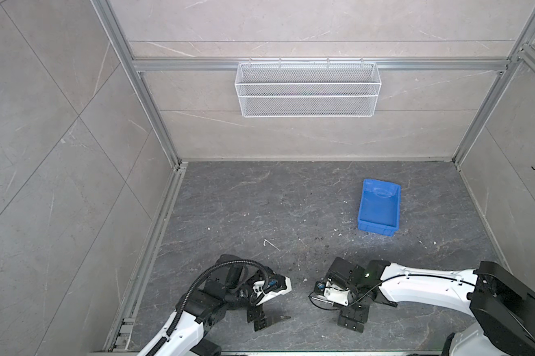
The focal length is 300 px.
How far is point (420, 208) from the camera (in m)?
1.089
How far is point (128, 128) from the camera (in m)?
0.951
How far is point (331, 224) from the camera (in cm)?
104.1
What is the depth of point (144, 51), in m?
0.922
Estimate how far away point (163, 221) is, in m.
1.065
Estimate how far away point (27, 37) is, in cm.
60.1
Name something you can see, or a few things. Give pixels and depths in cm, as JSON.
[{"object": "white wire mesh basket", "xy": [260, 95], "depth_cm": 95.9}, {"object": "blue plastic bin", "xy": [379, 201], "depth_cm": 109.9}]
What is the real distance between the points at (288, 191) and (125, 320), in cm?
64.7
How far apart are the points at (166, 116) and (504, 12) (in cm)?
114.2
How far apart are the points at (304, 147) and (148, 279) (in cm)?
72.4
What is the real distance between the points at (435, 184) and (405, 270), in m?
0.684
